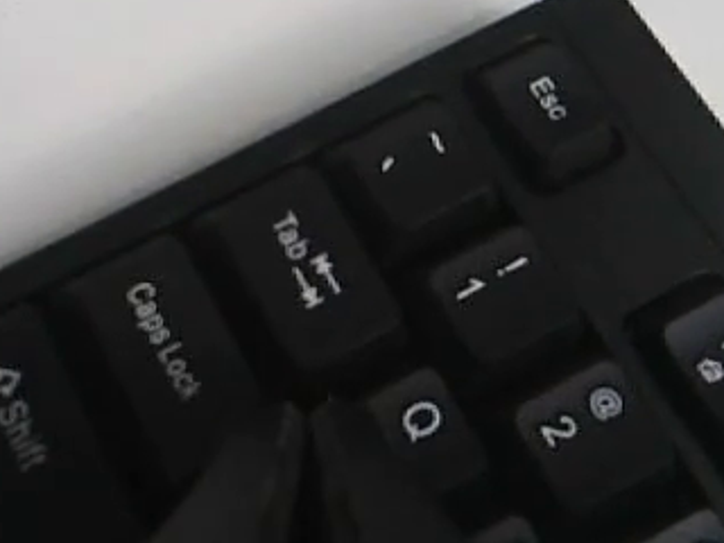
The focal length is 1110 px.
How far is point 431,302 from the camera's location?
0.438 ft

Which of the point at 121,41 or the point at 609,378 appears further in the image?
the point at 121,41

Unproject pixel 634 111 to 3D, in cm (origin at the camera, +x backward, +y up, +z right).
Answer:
(-14.5, 2.0, 3.5)

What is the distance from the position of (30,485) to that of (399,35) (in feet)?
0.283

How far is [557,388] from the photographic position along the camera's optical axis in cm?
13.0

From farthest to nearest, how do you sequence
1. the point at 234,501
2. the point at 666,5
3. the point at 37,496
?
the point at 666,5 → the point at 37,496 → the point at 234,501

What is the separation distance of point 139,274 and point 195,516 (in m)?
0.049

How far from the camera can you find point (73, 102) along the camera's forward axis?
0.160 metres

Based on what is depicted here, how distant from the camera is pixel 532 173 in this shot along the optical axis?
0.140 m

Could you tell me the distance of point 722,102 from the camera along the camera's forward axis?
0.170 meters

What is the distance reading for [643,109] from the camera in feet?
0.475

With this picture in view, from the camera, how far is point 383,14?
0.170 meters

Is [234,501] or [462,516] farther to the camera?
[462,516]

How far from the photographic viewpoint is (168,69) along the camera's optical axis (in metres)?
0.163

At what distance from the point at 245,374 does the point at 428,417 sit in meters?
0.022

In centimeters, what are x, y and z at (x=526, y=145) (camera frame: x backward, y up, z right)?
(-14.0, 1.6, 2.0)

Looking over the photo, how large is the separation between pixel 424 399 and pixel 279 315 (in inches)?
0.76

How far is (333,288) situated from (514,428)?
2.6 centimetres

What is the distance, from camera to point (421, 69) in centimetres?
14.6

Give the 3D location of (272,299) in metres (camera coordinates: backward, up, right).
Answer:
(-0.132, -0.003, -0.011)

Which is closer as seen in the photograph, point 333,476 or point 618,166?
point 333,476

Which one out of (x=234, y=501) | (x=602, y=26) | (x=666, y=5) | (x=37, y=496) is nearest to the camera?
(x=234, y=501)
